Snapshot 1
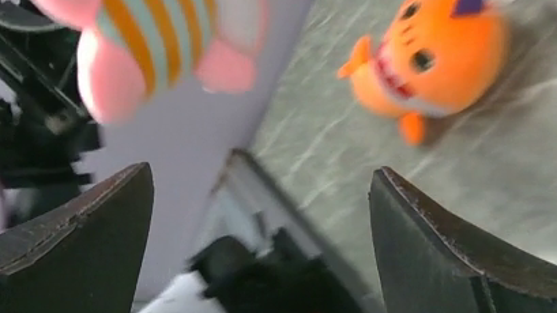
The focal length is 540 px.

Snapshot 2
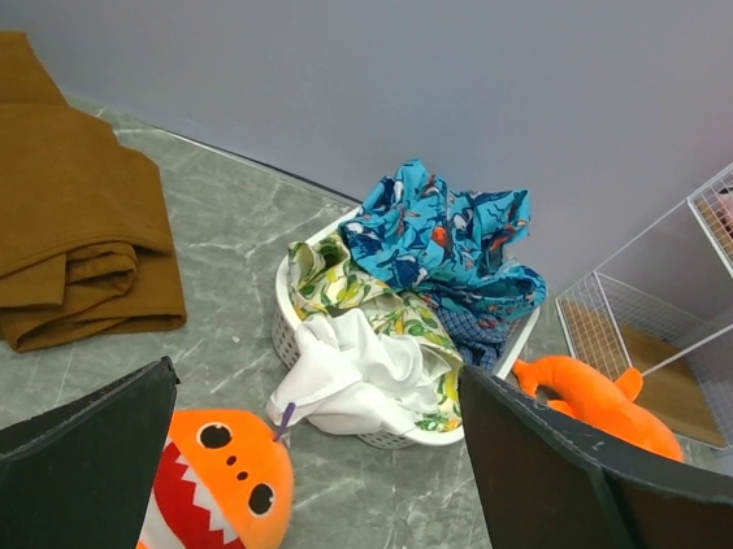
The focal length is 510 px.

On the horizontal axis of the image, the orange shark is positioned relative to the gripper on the left.
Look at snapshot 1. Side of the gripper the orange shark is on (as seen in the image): right
